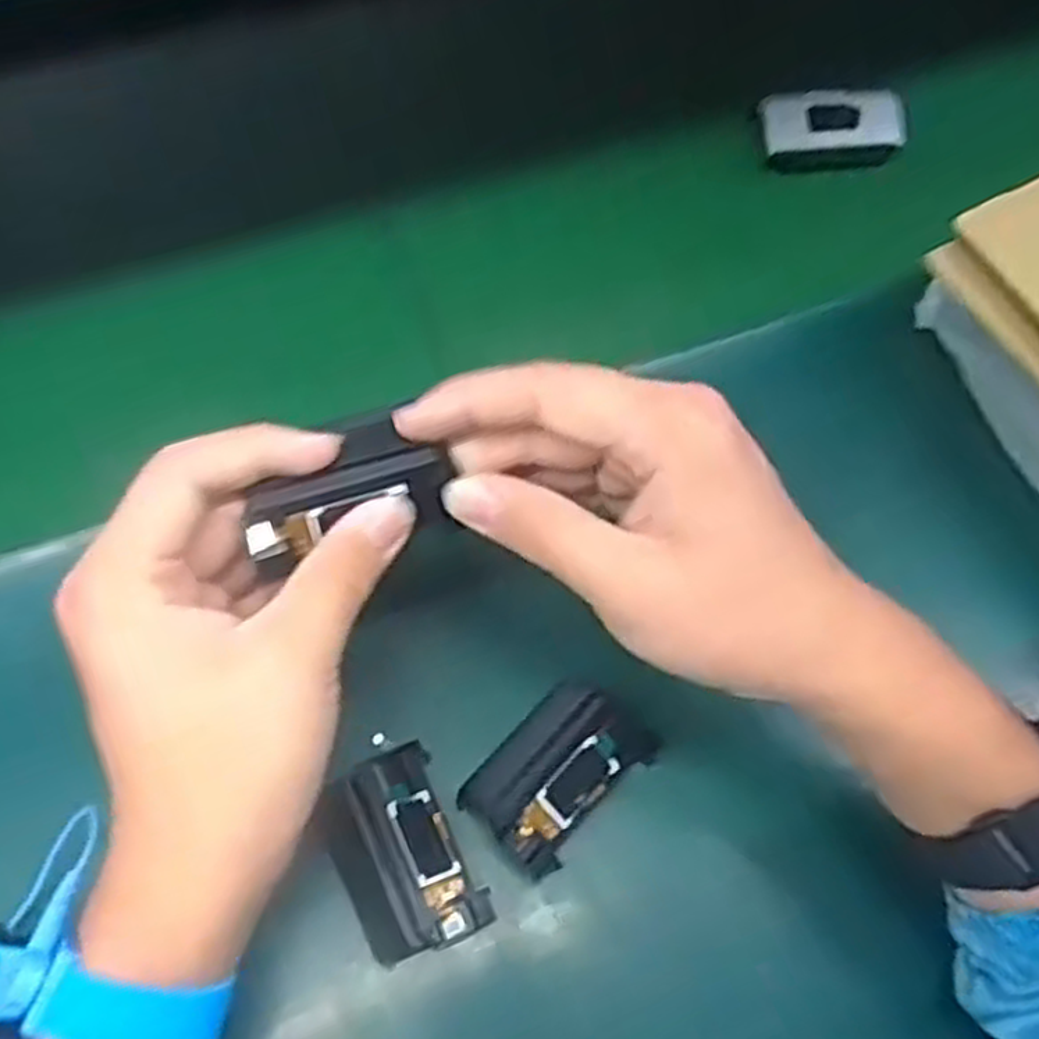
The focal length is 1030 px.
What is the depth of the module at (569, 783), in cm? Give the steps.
Edge pixels: (627, 709), (498, 849)
Physical size: about 7.4 cm
Apparent size = sqrt((627 - 498)^2 + (849 - 709)^2) = 190 px
Distance = focal length * physical size / apparent size = 1030 * 7.4 / 190 = 40.1 cm
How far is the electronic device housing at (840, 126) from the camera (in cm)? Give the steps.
Edge pixels: (760, 134), (906, 123)
Physical size: about 7.7 cm
Apparent size = sqrt((906 - 760)^2 + (134 - 123)^2) = 146 px
Distance = focal length * physical size / apparent size = 1030 * 7.7 / 146 = 54.3 cm
